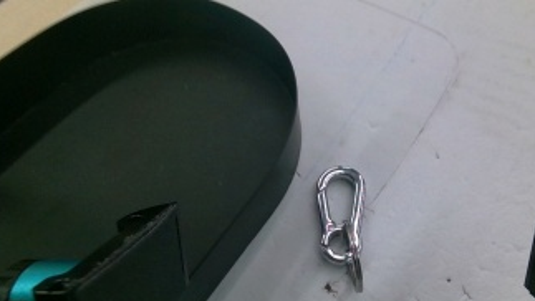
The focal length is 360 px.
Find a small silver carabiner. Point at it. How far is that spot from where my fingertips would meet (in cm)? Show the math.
Where the fingertips would meet: pixel (350, 222), depth ≈ 11.4 cm
Small silver carabiner: pixel (347, 227), depth ≈ 16.6 cm
Forward = object depth - fingertip depth = 16.6 - 11.4 = 5.2 cm
Right of the fingertips ≈ 0.3 cm
Down from the fingertips ≈ 0.6 cm
Distance = √(forward² + right² + down²) = √(5.2² + 0.3² + 0.6²) = 5.2 cm
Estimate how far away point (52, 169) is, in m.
0.184
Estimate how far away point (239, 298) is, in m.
0.155
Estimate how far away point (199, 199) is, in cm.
17.4
